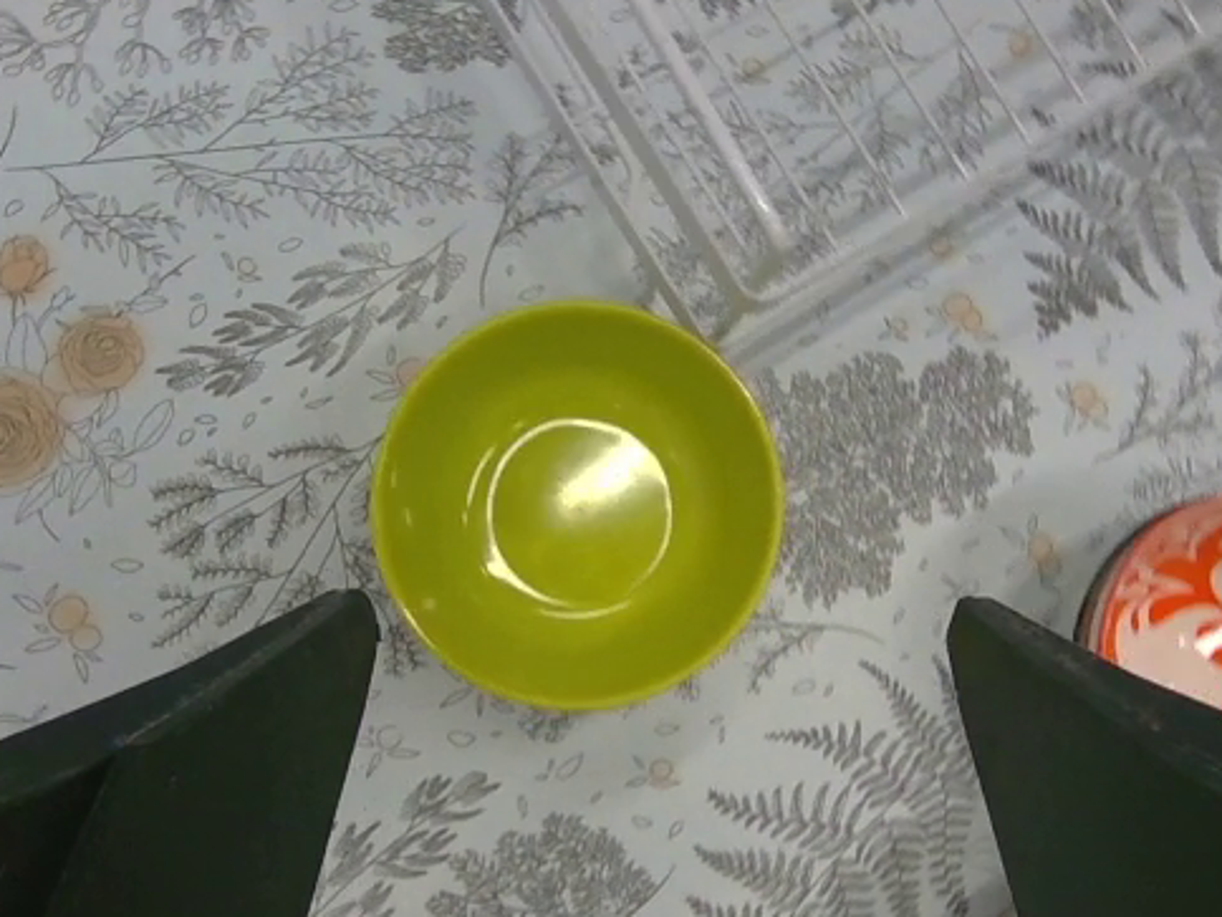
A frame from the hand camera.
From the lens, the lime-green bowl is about 31.8 cm away.
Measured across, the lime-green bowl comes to 11.3 cm.
